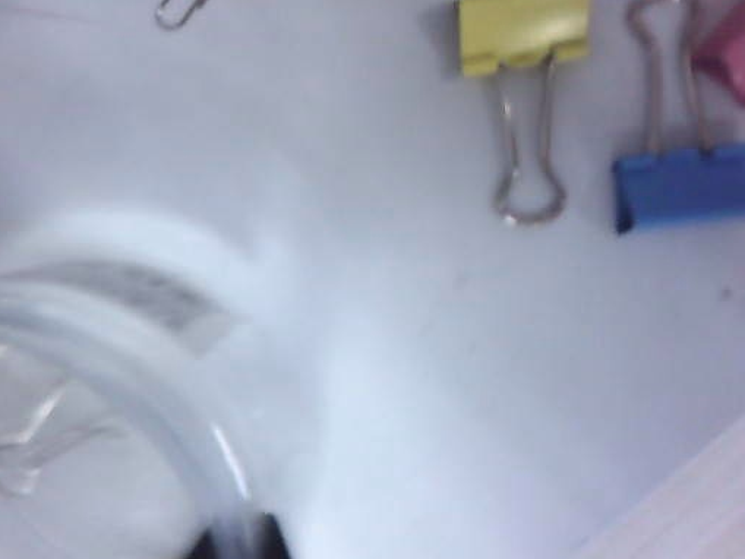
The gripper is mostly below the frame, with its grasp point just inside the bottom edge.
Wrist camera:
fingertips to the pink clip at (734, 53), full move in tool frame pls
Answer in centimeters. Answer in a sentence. Move the gripper 9.0 cm to the right, 5.3 cm up and 6.9 cm forward.
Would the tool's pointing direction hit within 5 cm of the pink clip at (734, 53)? No
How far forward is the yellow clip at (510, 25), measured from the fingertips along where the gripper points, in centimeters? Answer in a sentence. Counting only the direction the gripper points, the yellow clip at (510, 25) is ahead of the jaw tips by 7.7 cm.
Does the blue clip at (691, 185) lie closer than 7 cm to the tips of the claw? No
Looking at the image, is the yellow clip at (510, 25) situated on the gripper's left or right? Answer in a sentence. To bring the tool in line with the yellow clip at (510, 25), nudge it right.
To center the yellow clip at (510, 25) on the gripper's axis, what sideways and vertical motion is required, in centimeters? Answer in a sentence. It's 4.8 cm to the right and 5.7 cm up in the gripper's frame.
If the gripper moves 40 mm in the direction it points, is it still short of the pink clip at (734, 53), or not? Yes
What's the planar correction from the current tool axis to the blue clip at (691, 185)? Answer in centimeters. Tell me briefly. Go 8.5 cm to the right and 2.9 cm up.
